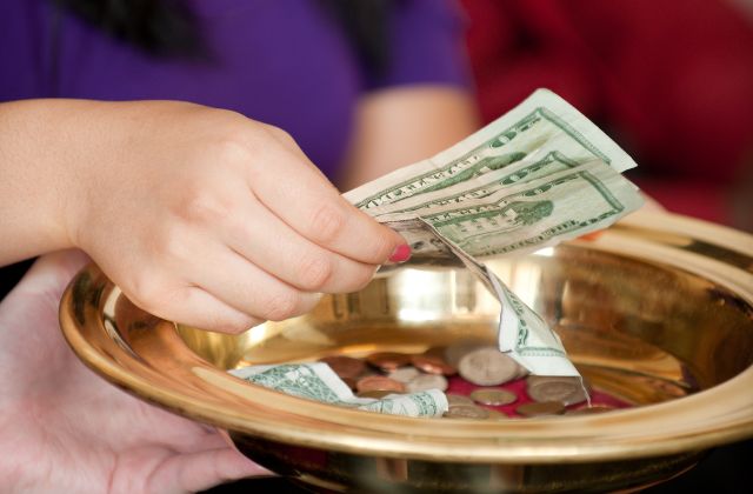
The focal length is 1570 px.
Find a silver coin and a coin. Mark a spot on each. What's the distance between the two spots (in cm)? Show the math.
Silver coin: at (487, 367), depth ≈ 61.5 cm
Coin: at (555, 389), depth ≈ 59.8 cm
Offset in the image plane ≈ 2.6 cm
Depth offset = 61.5 - 59.8 = 1.7 cm
Straight-line distance = √(offset in the image plane² + depth offset²) = √(2.6² + 1.7²) = 3.1 cm
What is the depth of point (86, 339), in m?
0.53
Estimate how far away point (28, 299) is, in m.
0.64
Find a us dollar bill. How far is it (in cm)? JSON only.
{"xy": [510, 205], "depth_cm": 58.0}
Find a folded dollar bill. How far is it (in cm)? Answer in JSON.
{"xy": [338, 391], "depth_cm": 57.3}
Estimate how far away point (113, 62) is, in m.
0.77
